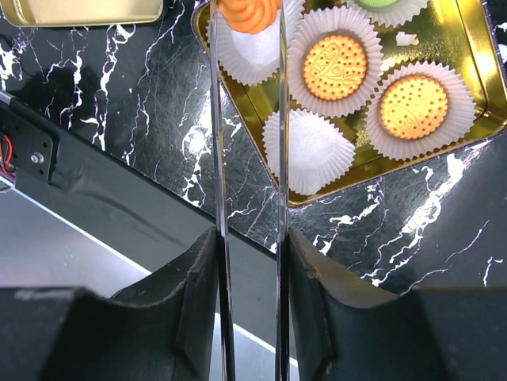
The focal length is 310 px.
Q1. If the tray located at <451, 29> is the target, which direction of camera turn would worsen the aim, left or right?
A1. left

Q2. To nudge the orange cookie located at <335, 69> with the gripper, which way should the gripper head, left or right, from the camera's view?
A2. right

